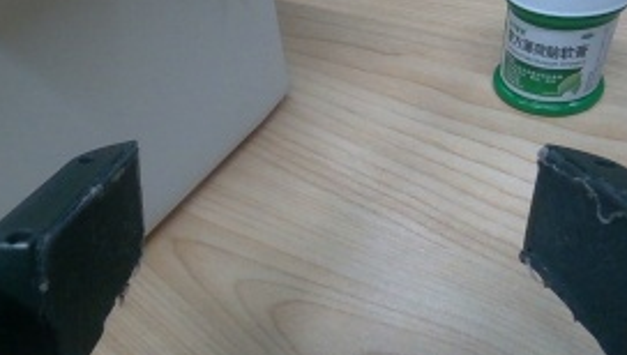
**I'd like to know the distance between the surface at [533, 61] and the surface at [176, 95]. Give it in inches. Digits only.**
4.9

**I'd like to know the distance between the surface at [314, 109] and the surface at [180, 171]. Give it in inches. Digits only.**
2.6

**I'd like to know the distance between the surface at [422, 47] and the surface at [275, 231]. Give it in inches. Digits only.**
4.6

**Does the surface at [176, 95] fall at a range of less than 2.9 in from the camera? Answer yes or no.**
No.

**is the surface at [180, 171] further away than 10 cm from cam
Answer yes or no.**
Yes.

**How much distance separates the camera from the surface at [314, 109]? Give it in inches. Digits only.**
8.4

